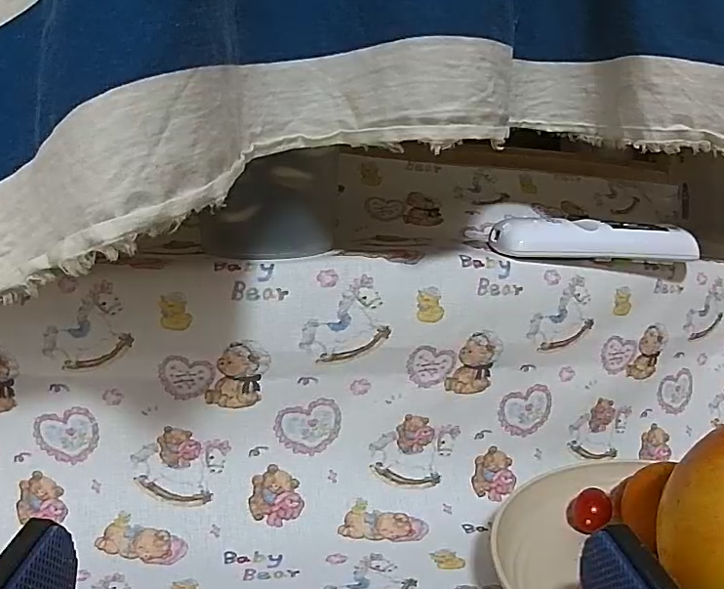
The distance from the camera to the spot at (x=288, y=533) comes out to 0.303 m.
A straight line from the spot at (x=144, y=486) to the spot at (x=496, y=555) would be 0.187 m long.
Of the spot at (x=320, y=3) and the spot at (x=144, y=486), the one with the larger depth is the spot at (x=144, y=486).
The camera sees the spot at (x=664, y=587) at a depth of 0.080 m.
